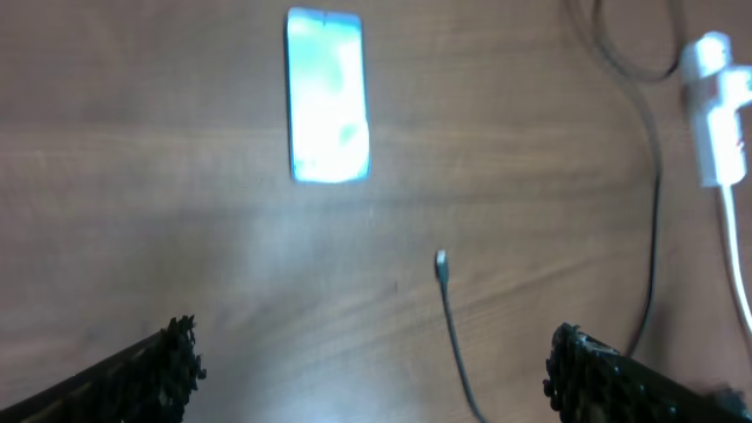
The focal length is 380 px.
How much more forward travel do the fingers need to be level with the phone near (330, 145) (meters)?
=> 0.280 m
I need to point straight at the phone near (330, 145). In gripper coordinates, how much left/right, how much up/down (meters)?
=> Left by 0.043 m and down by 0.029 m
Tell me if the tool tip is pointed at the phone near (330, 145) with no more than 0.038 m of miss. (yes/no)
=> No
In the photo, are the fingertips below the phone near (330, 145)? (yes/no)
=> Yes
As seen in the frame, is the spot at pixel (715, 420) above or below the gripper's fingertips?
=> Below
